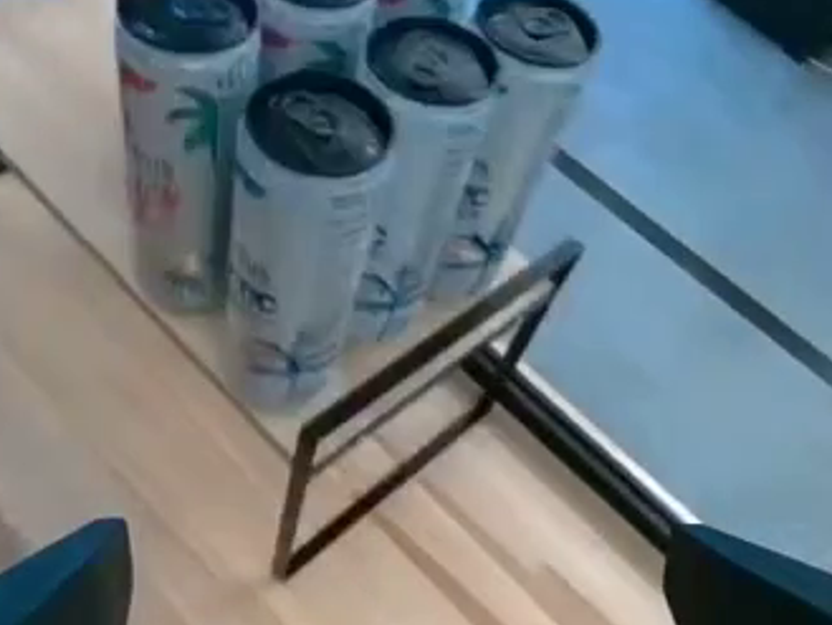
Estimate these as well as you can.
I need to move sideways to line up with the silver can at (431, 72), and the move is 23 millimetres to the right.
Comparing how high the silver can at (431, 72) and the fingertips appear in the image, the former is higher.
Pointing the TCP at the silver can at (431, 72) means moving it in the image up.
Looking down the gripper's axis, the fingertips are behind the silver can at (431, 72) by 249 millimetres.
